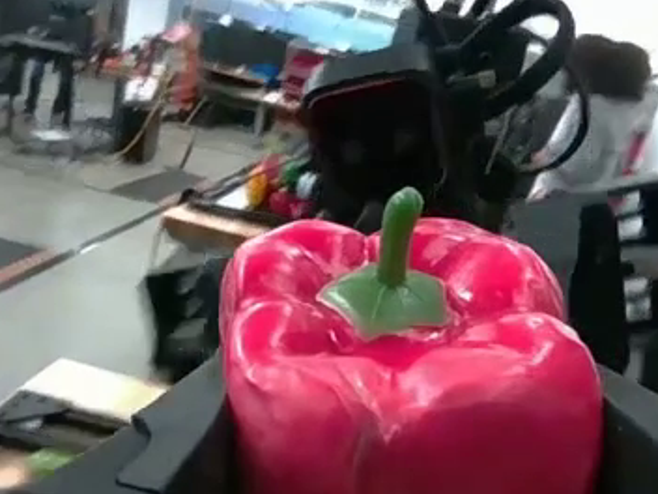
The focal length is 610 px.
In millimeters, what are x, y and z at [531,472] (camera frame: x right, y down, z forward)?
(28, 31, 81)

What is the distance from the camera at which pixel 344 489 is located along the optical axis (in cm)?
8.1

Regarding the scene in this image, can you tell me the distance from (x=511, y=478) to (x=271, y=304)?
44mm

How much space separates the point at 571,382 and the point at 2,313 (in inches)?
119.38

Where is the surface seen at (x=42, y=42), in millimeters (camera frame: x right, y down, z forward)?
(-2358, -1685, 5139)

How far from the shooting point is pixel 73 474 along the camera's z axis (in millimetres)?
62

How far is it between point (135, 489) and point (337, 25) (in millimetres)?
5513

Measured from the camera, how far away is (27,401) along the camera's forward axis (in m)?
0.663

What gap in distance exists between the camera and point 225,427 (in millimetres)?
79

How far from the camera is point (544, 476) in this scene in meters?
0.081

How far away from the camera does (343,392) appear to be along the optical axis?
8.4 centimetres

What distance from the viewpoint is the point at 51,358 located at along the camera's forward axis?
2444 millimetres

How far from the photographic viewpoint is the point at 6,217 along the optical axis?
3.881 meters

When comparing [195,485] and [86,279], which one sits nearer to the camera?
[195,485]

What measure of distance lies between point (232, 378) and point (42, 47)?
5827 mm

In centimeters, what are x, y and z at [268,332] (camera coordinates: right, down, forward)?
(-0.9, 1.3, 9.3)

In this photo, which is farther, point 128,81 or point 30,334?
point 128,81

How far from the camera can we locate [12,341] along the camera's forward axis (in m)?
2.512

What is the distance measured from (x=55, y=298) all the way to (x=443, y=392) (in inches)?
125.48

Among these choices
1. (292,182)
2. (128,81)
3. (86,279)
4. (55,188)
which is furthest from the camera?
(128,81)

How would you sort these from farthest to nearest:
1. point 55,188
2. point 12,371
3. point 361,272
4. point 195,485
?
point 55,188 > point 12,371 > point 361,272 > point 195,485

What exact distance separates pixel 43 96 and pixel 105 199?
1.302 metres

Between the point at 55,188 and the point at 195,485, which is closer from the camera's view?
the point at 195,485
